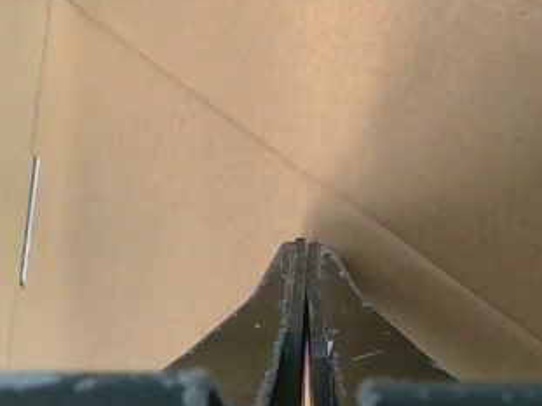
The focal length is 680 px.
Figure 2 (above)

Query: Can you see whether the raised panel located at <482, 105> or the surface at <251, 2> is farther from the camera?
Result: The surface at <251, 2>
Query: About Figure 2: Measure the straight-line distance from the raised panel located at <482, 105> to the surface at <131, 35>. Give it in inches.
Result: 4.4 in
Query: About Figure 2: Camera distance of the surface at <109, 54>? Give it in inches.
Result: 8.0 in
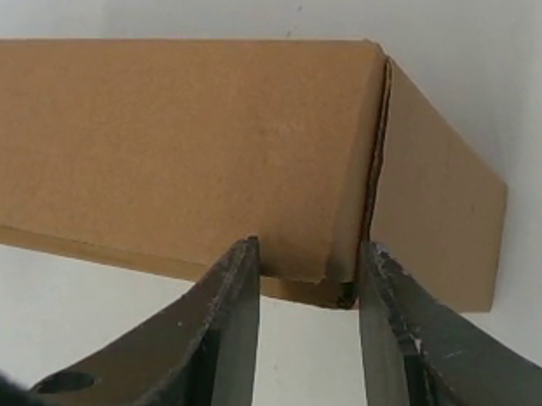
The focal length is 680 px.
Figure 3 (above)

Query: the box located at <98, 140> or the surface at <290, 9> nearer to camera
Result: The box located at <98, 140>
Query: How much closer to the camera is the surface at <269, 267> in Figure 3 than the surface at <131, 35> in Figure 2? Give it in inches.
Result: 1.7 in
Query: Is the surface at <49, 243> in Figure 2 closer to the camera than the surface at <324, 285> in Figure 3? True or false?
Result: False
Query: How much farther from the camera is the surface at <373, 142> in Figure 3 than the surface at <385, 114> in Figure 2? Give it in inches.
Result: 1.2 in
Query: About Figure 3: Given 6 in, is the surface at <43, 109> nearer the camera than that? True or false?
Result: False
